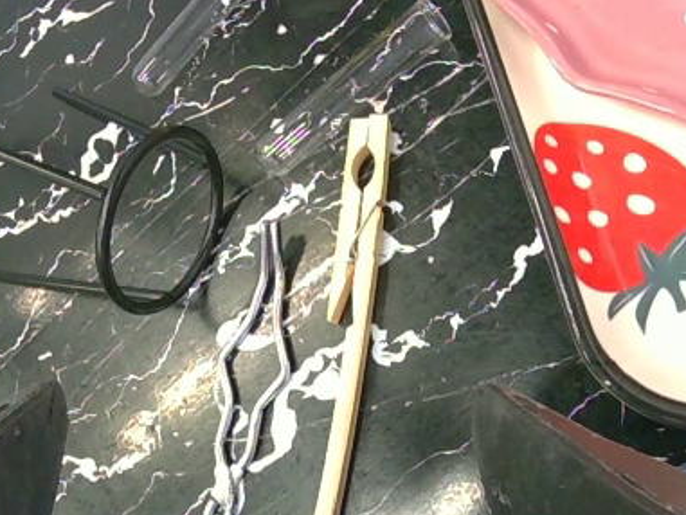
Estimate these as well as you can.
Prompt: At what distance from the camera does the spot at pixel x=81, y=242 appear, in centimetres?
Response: Approximately 35.6 cm.

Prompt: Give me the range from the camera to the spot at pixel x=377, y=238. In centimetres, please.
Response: Somewhere near 30.2 cm.

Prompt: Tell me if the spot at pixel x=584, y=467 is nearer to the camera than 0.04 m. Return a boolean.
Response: False

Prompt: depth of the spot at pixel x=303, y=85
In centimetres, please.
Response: Estimated at 33.8 cm.

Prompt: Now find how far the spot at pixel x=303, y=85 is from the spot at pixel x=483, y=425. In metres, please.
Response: Somewhere around 0.230 m.

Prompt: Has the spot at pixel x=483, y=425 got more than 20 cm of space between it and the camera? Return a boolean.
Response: False

